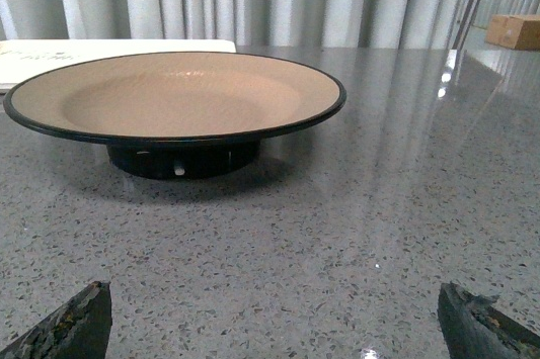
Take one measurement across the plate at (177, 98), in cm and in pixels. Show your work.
Physical span ≈ 18.0 cm
Edge pixels: (16, 121), (339, 110)
Apparent span = √((339 − 16)² + (121 − 110)²) = 323 px
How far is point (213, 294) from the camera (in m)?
0.169
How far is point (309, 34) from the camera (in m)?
0.707
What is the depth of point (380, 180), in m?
0.263
